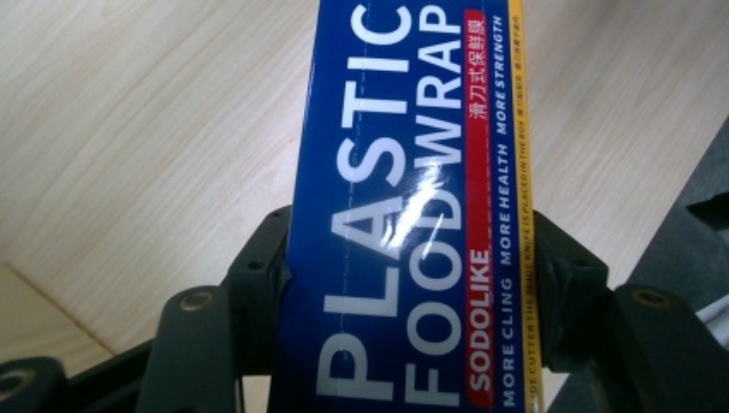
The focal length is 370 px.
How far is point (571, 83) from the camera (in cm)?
29.5
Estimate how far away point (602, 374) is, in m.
0.069
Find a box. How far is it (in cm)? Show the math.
Position in the image: (408, 329)
Endpoints: (294, 206), (530, 204)
Apparent size = √((530 − 294)² + (206 − 204)²) = 236 px
True size ≈ 5.5 cm
Depth = focal length × true size ÷ apparent size = 370 × 5.5 ÷ 236 = 8.6 cm
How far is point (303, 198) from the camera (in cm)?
8.7
